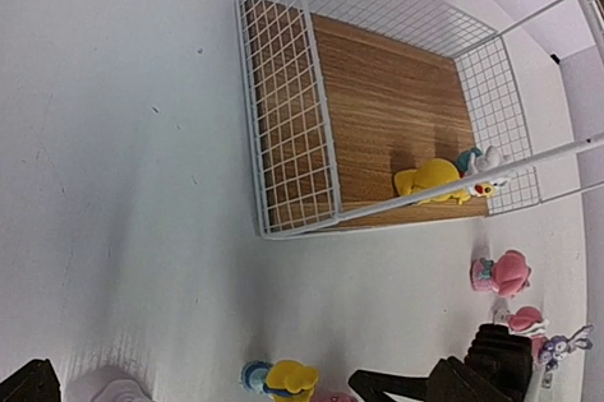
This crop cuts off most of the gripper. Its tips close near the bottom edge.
In the comparison of the pink-and-white round-headed figurine at pixel [505, 277] and the small yellow toy at pixel [289, 382], the gripper's nearest is the small yellow toy.
